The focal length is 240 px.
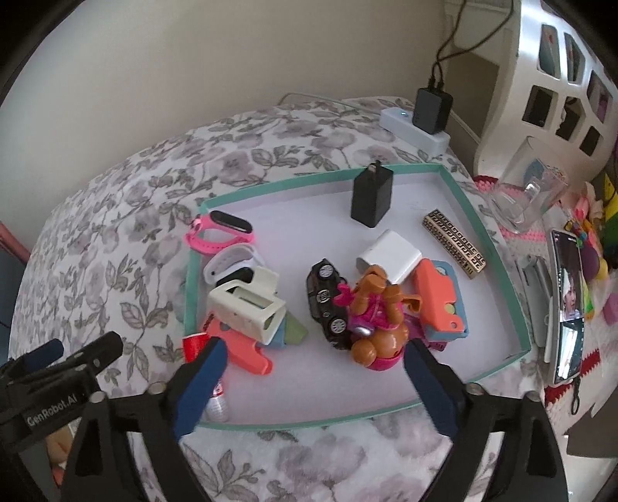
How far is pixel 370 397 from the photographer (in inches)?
6.40

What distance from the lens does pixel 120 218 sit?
305 millimetres

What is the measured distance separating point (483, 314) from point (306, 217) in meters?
0.20

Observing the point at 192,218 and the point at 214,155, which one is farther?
the point at 214,155

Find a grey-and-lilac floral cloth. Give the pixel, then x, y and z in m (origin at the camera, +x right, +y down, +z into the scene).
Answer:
(116, 232), at (-0.318, -0.065, 0.282)

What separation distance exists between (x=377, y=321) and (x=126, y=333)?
0.892ft

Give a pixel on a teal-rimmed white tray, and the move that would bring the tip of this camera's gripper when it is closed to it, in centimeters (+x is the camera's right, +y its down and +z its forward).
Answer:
(498, 266), offset (17.4, -4.2, 4.7)

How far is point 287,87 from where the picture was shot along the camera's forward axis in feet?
1.28

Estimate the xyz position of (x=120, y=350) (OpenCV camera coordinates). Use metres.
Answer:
(-0.135, 0.055, 0.119)

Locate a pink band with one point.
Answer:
(215,236)

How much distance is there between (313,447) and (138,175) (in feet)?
1.77

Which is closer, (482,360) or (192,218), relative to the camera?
(482,360)

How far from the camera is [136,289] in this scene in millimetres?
236

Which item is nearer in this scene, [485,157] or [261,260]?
[261,260]

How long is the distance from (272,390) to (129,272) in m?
0.25

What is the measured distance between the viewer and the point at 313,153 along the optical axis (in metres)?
0.30

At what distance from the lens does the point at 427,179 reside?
251 millimetres

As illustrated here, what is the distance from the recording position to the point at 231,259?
225 mm

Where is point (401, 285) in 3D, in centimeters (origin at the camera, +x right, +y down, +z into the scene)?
(7.9, 1.2, 20.1)

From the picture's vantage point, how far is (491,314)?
0.580ft
